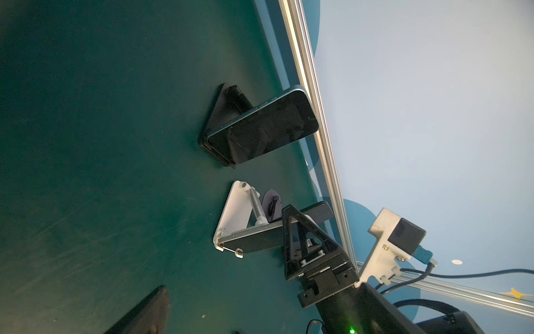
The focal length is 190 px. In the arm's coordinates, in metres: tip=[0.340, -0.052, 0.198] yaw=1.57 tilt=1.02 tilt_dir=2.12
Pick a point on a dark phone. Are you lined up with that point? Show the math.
Dark phone: pixel (282, 120)
Going straight down, the gripper lands at: (121, 234)
Gap right in the image ≈ 0.125 m
Gap up in the image ≈ 0.123 m
Image right, in the arm's axes = (cos(yaw), sin(yaw)) = (cos(1.57), sin(1.57)) = (0.001, 1.000)
Image up, in the arm's axes = (-sin(yaw), cos(yaw)) = (-1.000, 0.001)
Move = gap right × image right + gap up × image up = 0.125 × (0.001, 1.000) + 0.123 × (-1.000, 0.001) = (-0.123, 0.125) m
Target = tip + move = (0.340, -0.052) + (-0.123, 0.125) = (0.217, 0.073) m
Length of the move = √((-0.123)² + 0.125²) = 0.175 m
Lined up (within 0.02 m)? 0.175 ≥ 0.02, so no
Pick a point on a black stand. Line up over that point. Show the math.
Black stand: pixel (232, 103)
Going straight down, the gripper lands at: (121, 234)
Gap right in the image ≈ 0.152 m
Gap up in the image ≈ 0.175 m
Image right, in the arm's axes = (cos(yaw), sin(yaw)) = (cos(1.57), sin(1.57)) = (0.001, 1.000)
Image up, in the arm's axes = (-sin(yaw), cos(yaw)) = (-1.000, 0.001)
Move = gap right × image right + gap up × image up = 0.152 × (0.001, 1.000) + 0.175 × (-1.000, 0.001) = (-0.175, 0.152) m
Target = tip + move = (0.340, -0.052) + (-0.175, 0.152) = (0.165, 0.100) m
Length of the move = √((-0.175)² + 0.152²) = 0.232 m
Lined up already (within 0.02 m)? 0.232 ≥ 0.02, so no
